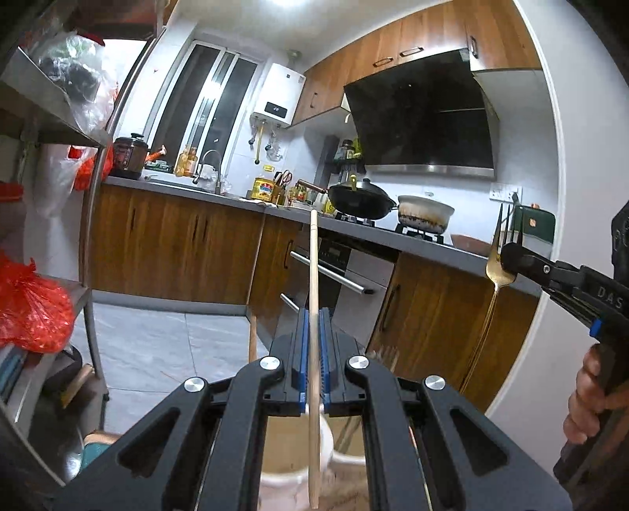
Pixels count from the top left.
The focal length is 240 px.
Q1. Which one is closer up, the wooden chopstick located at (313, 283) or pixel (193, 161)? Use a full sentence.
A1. In the comparison between the wooden chopstick located at (313, 283) and pixel (193, 161), the closer to the camera is the wooden chopstick located at (313, 283).

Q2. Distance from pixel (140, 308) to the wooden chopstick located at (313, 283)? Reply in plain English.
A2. Straight-line distance, the wooden chopstick located at (313, 283) to pixel (140, 308): 1566 mm.

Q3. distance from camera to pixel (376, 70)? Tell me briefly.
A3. Pixel (376, 70) sits 1042 mm from the camera.

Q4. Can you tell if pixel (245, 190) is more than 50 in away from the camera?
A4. Yes.

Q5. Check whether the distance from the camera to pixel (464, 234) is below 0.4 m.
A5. No.

